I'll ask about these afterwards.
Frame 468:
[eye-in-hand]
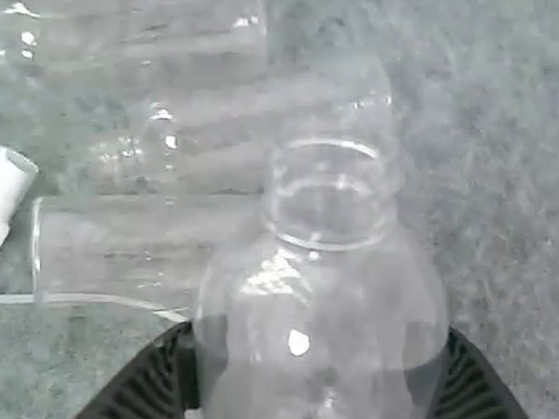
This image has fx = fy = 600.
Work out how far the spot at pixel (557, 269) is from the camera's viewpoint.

roughly 26.8cm

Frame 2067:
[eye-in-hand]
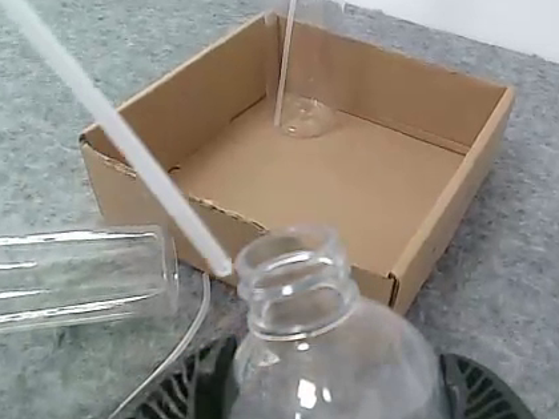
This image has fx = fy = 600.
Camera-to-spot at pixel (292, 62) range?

roughly 35.2cm

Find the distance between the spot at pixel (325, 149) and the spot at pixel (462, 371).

roughly 26.4cm

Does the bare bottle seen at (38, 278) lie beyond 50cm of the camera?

no

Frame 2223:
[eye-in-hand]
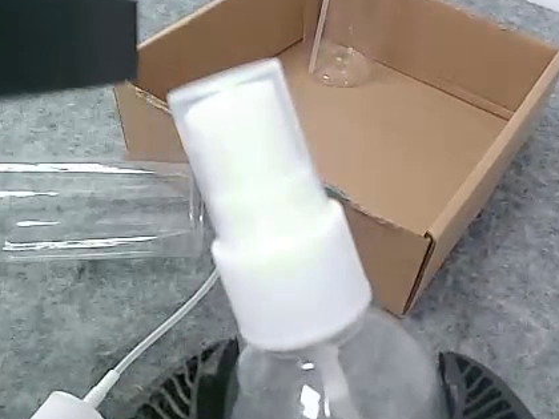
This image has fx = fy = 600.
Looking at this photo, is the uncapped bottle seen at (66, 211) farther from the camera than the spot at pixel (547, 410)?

yes

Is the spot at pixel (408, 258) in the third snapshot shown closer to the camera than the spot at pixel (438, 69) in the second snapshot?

yes

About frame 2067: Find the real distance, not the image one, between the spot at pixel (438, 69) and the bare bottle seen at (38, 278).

roughly 23.5cm

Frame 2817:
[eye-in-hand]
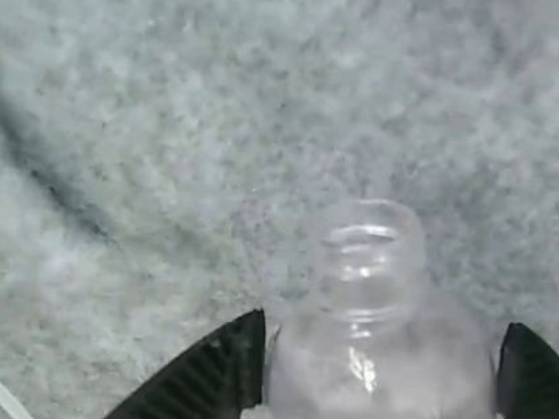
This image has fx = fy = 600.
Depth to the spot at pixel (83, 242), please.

roughly 13.8cm

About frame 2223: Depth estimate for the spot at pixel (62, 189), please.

roughly 28.4cm

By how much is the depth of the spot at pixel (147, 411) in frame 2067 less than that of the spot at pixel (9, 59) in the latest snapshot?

2.0cm

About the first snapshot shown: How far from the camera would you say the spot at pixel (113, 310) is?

roughly 24.3cm

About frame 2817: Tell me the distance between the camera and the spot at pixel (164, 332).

roughly 14.4cm

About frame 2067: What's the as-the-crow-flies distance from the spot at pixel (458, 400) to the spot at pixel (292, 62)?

roughly 27.5cm

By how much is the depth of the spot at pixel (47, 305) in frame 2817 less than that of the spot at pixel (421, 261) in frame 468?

11.1cm

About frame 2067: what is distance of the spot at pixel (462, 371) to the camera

roughly 11.4cm

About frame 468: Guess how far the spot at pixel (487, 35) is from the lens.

roughly 28.5cm

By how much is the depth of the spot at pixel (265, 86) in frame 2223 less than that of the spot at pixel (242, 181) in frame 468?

16.2cm

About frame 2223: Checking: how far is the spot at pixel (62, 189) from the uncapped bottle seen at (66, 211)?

roughly 1.4cm

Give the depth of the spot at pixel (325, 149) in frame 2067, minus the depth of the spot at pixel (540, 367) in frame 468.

11.1cm

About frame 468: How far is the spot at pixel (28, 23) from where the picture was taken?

roughly 25.8cm

